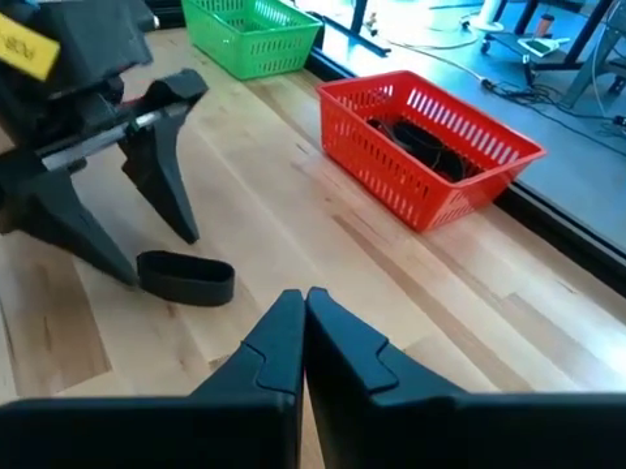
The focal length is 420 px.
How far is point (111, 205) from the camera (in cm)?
30.5
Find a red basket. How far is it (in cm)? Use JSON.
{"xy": [429, 201], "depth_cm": 29.0}
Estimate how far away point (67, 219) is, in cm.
21.4
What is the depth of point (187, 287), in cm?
24.1
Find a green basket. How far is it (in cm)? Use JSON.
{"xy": [252, 33], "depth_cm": 43.0}
